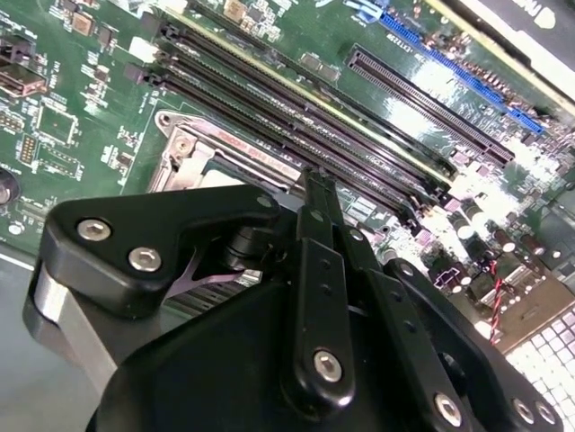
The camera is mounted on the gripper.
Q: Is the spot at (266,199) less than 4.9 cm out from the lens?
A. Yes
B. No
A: B
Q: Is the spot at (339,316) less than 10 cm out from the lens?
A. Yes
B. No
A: A
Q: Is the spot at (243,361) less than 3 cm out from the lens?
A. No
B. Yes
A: A
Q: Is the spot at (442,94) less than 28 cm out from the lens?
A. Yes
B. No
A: A
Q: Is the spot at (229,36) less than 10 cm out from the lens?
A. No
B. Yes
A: A
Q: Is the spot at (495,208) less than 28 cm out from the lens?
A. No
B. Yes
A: B
